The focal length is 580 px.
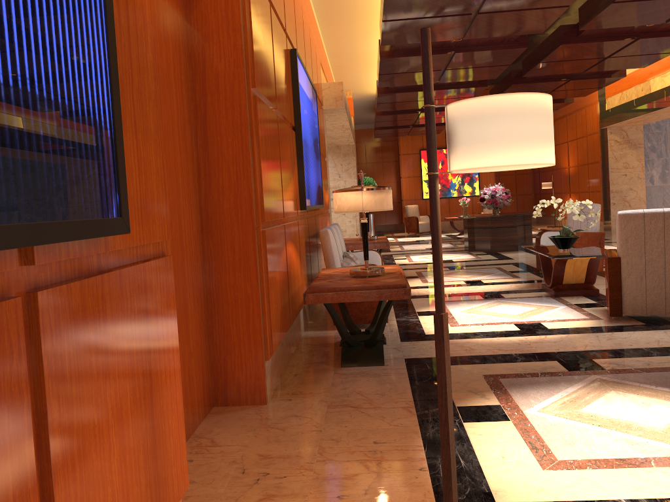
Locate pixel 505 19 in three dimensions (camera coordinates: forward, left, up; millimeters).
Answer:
(7062, -2076, 2535)

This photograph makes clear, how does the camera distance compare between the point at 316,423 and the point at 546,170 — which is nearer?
the point at 316,423

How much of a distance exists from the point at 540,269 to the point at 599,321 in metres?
3.22

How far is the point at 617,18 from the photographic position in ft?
23.9

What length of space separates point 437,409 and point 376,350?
1.05 metres

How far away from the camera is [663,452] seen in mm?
2527

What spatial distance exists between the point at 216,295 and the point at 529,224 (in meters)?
9.78

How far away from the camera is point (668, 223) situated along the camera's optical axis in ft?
15.7

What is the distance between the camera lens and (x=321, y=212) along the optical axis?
778 centimetres

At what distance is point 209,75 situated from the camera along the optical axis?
133 inches

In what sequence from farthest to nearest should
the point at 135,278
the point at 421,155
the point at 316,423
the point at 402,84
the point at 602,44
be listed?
the point at 421,155, the point at 402,84, the point at 602,44, the point at 316,423, the point at 135,278

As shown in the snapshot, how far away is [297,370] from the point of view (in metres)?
4.13

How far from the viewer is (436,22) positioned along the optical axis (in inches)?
275

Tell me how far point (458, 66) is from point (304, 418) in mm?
7545

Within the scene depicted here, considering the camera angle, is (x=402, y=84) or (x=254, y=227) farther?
(x=402, y=84)

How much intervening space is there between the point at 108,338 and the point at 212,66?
235 cm

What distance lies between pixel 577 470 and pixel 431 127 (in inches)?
65.7

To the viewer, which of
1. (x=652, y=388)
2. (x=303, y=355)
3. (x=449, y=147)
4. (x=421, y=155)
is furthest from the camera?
(x=421, y=155)

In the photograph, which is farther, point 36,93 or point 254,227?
point 254,227

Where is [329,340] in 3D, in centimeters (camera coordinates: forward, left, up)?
(500, 5, -97)

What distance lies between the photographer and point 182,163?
124 inches

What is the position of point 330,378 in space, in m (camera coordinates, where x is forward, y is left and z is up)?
(3.89, 0.03, -1.01)

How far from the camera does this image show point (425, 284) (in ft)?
25.8
